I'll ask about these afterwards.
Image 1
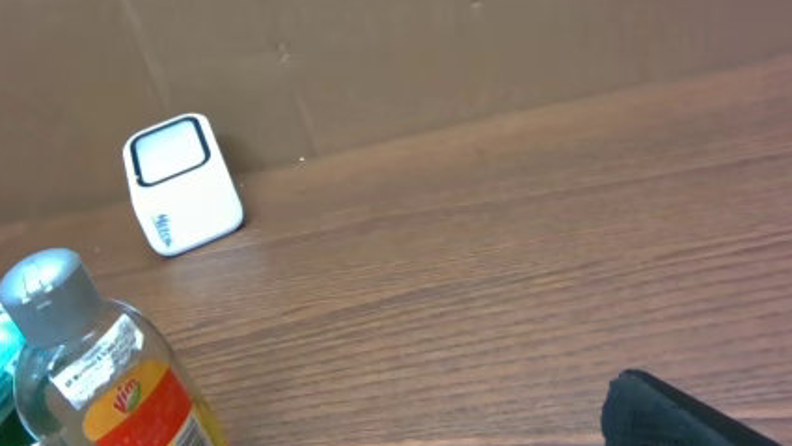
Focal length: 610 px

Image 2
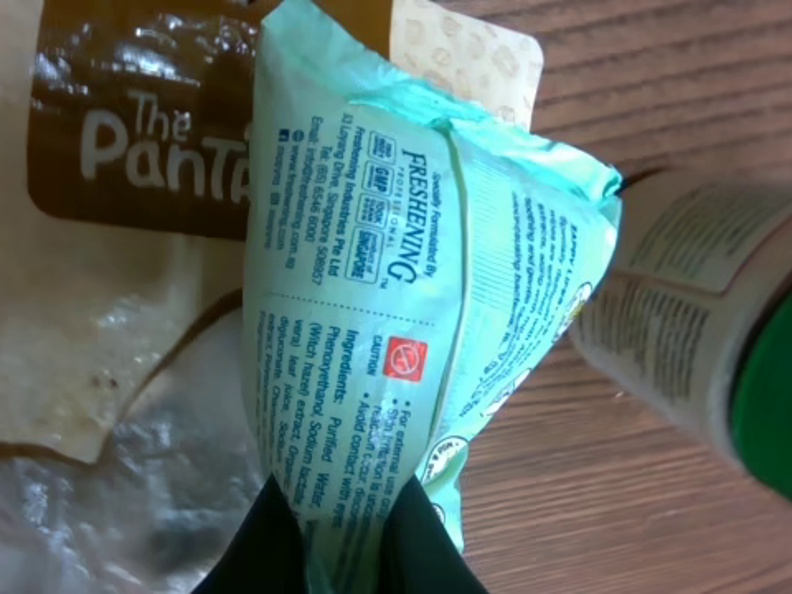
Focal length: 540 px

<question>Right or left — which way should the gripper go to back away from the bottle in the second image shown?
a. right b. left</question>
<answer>b</answer>
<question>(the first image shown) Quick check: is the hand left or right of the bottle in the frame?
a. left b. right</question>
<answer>b</answer>
